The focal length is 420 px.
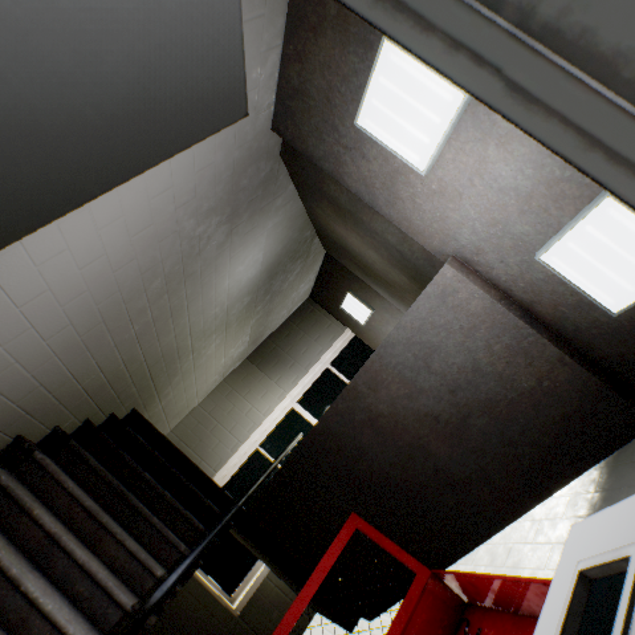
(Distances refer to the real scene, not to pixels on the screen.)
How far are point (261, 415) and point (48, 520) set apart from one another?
3926 mm

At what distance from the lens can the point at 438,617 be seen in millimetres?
2670

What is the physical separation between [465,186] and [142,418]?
12.2 ft

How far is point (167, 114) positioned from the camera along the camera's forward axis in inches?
36.2

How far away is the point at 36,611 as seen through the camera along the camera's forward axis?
2.17 metres

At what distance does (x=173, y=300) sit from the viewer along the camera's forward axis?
348 centimetres

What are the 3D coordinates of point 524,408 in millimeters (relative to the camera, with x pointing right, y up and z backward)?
(1322, -580, -2632)

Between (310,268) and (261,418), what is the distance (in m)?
2.35

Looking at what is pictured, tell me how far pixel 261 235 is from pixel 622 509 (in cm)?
346

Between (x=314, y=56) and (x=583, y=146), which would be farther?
(x=314, y=56)

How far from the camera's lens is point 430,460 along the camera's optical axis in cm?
305

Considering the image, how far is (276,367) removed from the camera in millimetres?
6828

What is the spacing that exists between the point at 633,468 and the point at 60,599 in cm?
314

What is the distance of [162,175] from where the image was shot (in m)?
2.37

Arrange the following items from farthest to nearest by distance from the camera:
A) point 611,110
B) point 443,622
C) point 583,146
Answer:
1. point 443,622
2. point 583,146
3. point 611,110

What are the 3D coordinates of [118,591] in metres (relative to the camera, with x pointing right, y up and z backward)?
(-1.11, -1.54, -2.48)

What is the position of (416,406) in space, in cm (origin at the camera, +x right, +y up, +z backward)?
(71, -62, -296)

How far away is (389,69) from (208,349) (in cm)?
375

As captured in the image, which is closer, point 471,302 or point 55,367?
point 471,302

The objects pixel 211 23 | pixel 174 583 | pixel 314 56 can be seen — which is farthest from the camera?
pixel 314 56

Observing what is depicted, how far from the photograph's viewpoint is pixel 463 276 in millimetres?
2540

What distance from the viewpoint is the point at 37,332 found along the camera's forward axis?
2446 millimetres

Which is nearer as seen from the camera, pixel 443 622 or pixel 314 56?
pixel 314 56
